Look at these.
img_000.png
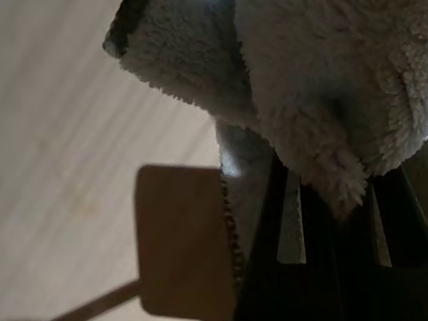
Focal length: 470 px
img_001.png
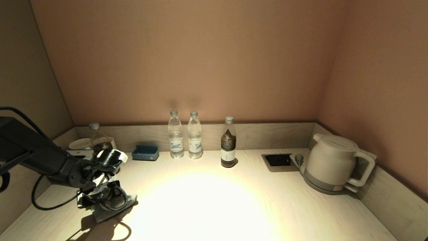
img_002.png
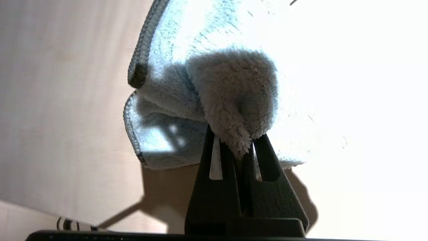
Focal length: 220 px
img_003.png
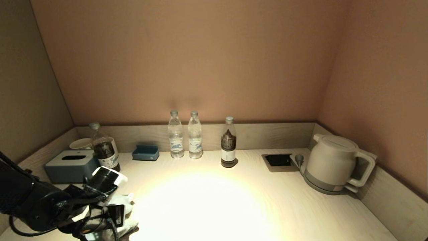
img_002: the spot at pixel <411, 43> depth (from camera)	15.9 cm
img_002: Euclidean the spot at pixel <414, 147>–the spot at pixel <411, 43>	7.9 cm
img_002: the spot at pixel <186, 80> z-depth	12.4 cm
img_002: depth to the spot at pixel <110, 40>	17.3 cm
